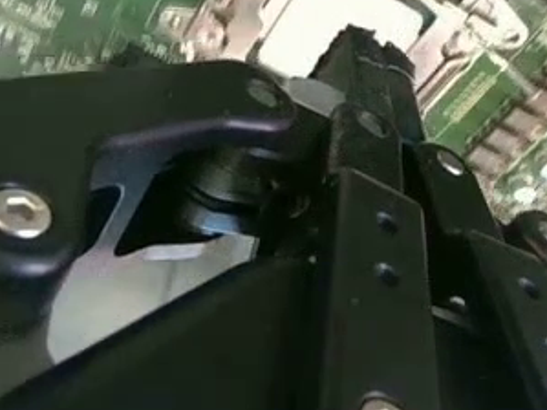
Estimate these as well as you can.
> please estimate depth for the spot at x=207, y=2
22 cm
> How far into the scene is the spot at x=288, y=145, counting from the camera?
11 cm
> Does the spot at x=418, y=85 or the spot at x=119, y=240 sit farther from the camera?
the spot at x=418, y=85
> Find the depth of the spot at x=381, y=198.
10 cm
